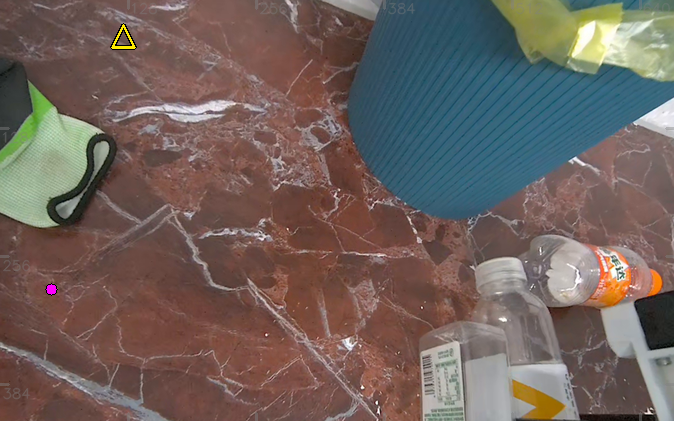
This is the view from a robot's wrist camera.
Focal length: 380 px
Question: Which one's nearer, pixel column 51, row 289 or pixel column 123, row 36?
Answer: pixel column 51, row 289

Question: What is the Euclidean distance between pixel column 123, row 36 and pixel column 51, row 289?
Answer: 0.215 m

